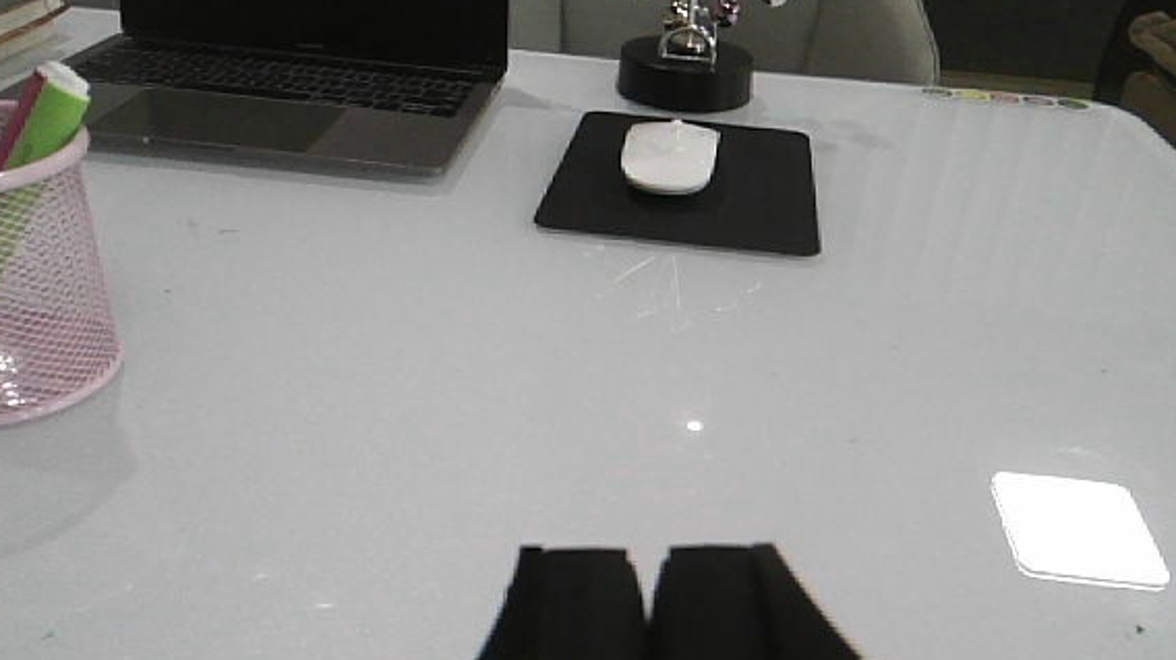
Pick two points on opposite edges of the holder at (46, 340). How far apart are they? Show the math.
Real span ≈ 10.0 cm
Opposite edges: (48, 158), (48, 412)
Span in pixels = 412 - 158 = 254 px
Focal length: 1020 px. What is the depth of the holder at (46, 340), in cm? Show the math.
Distance = focal length * real span / span in pixels = 1020 * 10.0 / 254 = 40.2 cm
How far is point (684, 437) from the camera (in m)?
0.417
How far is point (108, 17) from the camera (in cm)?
86.2
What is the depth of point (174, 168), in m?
0.609
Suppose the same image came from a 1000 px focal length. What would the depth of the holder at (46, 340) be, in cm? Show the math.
Distance = focal length * real span / span in pixels = 1000 * 10.0 / 254 = 39.4 cm
